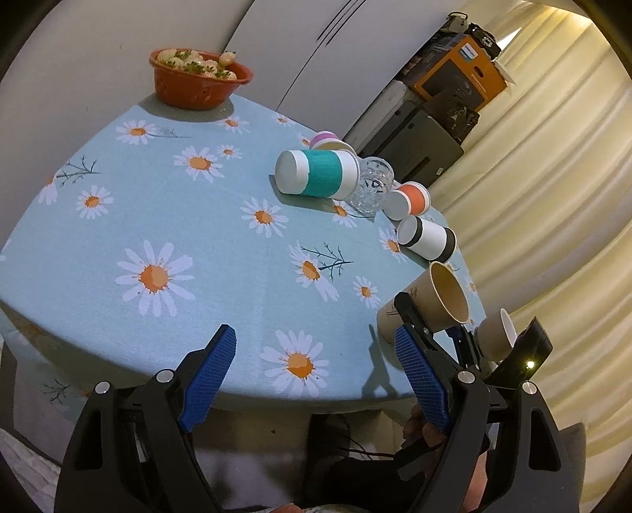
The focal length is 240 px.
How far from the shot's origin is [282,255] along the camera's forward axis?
0.789 ft

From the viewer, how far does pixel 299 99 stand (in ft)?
4.340

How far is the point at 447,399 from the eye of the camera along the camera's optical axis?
6.5 cm

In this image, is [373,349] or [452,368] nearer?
[452,368]

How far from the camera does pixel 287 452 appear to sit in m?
0.464

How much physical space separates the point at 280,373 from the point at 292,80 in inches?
63.68

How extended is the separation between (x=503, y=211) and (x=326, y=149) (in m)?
1.043

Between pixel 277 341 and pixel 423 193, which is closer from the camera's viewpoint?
pixel 277 341

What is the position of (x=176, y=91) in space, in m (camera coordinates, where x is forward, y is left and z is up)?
(0.244, 0.203, 0.250)

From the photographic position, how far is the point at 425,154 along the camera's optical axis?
1127 mm

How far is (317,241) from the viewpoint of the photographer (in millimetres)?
282

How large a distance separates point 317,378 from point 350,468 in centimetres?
39.0

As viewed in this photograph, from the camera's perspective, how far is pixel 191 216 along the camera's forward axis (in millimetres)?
204

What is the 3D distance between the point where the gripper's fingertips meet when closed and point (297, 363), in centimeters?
7.4

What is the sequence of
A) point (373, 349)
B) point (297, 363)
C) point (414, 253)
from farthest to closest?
point (414, 253)
point (373, 349)
point (297, 363)

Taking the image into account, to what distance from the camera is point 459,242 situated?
42.89 inches

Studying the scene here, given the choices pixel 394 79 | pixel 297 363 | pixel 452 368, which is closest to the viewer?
pixel 452 368

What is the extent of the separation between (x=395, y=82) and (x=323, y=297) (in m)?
1.616

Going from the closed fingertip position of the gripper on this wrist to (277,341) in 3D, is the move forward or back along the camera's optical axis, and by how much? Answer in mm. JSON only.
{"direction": "forward", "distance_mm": 57}

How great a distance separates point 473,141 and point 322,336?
1.454m

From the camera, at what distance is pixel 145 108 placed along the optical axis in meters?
0.238

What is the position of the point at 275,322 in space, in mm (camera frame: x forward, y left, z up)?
(196, 34, -49)

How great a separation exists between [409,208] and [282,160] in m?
0.240

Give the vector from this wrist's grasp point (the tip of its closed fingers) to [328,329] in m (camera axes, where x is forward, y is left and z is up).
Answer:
(0.092, -0.012, -0.027)

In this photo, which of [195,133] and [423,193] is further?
[423,193]

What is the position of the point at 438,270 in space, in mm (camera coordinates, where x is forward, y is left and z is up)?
(234, -128, -8)

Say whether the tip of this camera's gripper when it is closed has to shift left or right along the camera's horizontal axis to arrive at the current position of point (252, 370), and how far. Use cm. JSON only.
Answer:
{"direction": "left", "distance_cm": 4.7}
